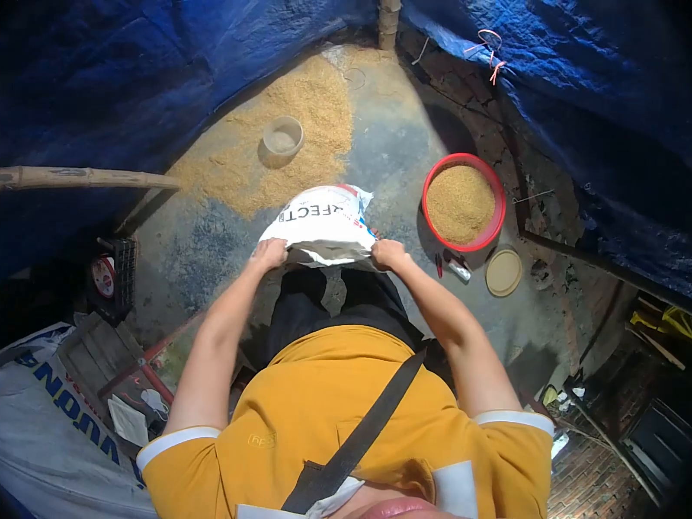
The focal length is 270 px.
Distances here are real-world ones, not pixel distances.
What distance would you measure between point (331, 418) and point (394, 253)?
0.361 metres

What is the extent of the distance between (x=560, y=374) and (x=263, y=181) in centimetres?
256.4

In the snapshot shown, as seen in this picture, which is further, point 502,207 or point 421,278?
point 502,207

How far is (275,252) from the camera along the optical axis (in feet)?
1.817

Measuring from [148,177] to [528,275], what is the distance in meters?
2.055

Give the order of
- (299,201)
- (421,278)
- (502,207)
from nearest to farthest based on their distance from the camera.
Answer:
(421,278), (299,201), (502,207)

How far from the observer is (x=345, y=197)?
38.04 inches

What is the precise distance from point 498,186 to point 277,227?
3.466ft

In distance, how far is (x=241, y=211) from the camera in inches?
46.34

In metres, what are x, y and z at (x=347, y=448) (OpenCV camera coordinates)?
(0.003, 0.160, 0.183)

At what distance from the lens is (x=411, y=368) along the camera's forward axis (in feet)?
0.978

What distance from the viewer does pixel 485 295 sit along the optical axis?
4.486 ft

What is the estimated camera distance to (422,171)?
1205 millimetres

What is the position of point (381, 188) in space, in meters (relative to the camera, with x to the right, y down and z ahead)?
(0.169, -0.335, 1.221)

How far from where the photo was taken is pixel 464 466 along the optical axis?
0.128 m

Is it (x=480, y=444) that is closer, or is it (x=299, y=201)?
(x=480, y=444)

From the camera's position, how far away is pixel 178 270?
1235 millimetres

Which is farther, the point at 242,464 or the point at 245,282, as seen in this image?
the point at 245,282

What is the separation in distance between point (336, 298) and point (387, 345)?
36.65 inches

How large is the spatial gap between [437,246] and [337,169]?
24.18 inches

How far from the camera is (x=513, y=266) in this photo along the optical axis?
1333mm

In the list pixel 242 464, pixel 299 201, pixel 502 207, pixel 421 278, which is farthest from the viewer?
pixel 502 207

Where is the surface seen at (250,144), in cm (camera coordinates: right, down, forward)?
(-45.2, -54.9, 112.9)
